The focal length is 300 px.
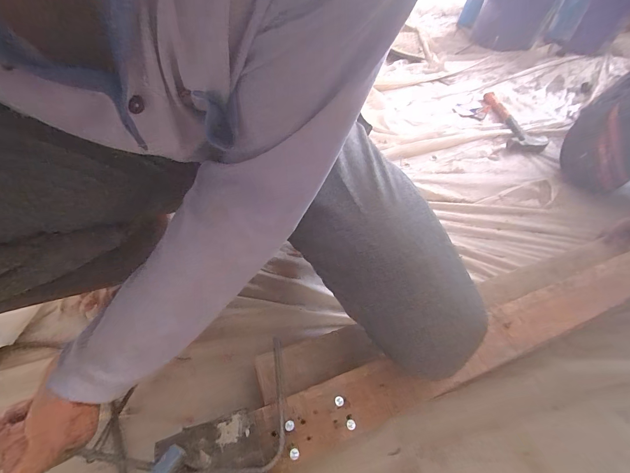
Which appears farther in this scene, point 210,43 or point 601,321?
point 601,321

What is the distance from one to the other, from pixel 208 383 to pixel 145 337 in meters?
0.166

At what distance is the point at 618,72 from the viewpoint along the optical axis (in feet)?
3.281

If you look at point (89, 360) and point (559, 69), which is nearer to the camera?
point (89, 360)

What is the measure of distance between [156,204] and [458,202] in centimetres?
59.7

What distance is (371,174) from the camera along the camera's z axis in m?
0.317

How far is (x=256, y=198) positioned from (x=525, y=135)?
827 millimetres

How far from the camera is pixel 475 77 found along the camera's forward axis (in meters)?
1.030

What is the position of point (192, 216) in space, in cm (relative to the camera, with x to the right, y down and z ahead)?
(-11.1, -1.8, 26.7)

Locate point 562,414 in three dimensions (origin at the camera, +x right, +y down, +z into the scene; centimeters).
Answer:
(33.2, 23.8, 40.4)

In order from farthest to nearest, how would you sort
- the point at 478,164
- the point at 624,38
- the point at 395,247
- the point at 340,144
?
1. the point at 624,38
2. the point at 478,164
3. the point at 395,247
4. the point at 340,144

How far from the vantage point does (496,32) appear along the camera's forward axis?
1127mm

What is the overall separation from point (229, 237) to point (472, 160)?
0.712 m

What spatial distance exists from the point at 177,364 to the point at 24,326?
22.1cm

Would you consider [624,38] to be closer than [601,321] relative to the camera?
No

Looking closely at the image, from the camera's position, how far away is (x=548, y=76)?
40.25 inches

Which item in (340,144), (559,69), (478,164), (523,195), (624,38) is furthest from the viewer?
(624,38)

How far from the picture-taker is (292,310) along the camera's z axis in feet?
1.560

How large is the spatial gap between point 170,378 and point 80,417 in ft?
0.451

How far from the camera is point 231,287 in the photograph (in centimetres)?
30.1

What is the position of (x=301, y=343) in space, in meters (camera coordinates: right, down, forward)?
(-0.018, 0.146, 0.407)

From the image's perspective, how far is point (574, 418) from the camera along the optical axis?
402 mm

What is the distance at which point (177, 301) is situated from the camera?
276 millimetres
